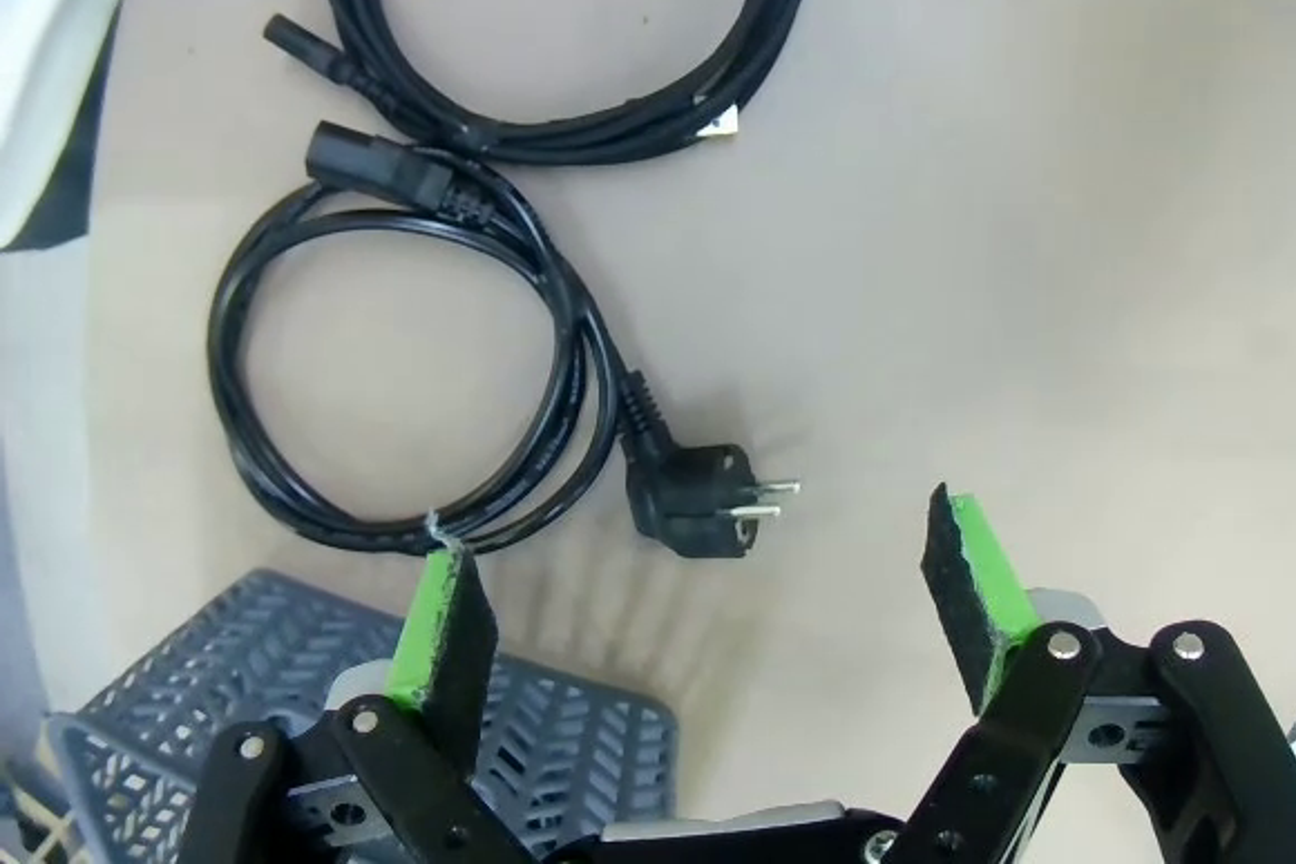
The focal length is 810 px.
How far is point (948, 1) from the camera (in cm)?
23.2
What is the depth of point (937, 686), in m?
0.294
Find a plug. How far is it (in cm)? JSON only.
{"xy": [698, 496], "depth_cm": 24.6}
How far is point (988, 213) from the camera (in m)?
0.248
